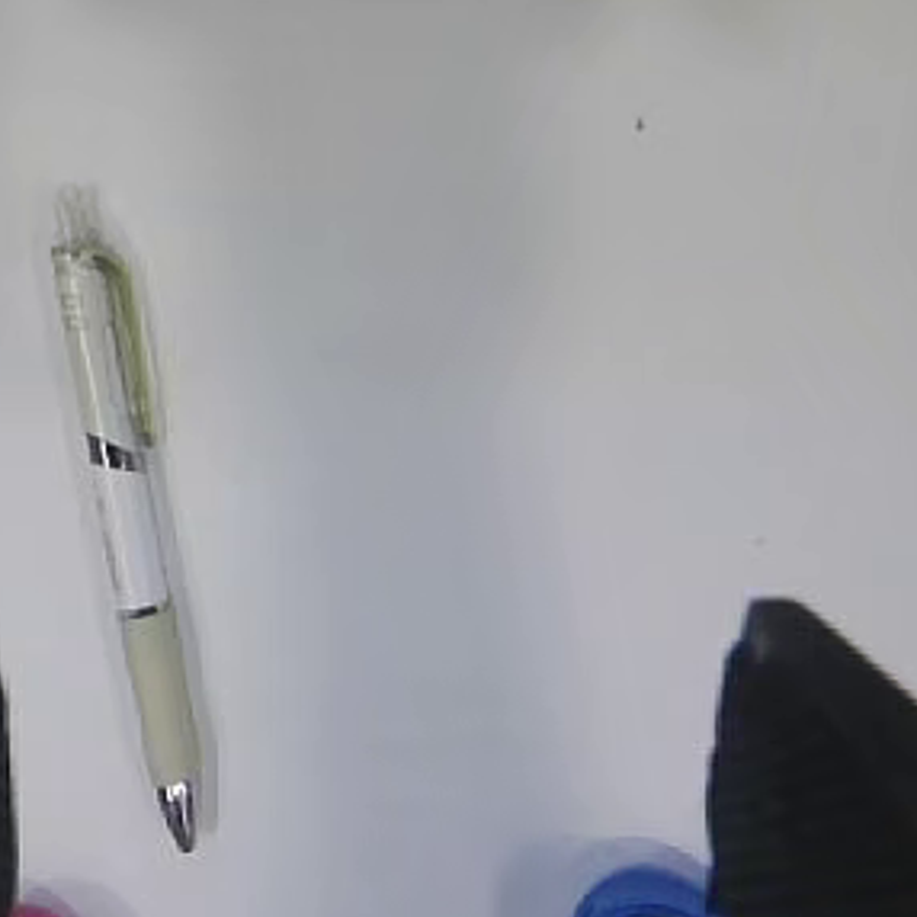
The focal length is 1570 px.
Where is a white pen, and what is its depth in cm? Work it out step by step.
Position in the image: (97, 302)
Endpoints: (79, 194), (195, 845)
Size in pixels = √((195 - 79)² + (845 - 194)²) = 661 px
True size ≈ 14.9 cm
Depth = focal length × true size / size in pixels = 1570 × 14.9 / 661 = 35.4 cm
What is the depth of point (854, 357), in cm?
33.2
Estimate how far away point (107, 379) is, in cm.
35.2
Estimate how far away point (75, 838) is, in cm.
36.5
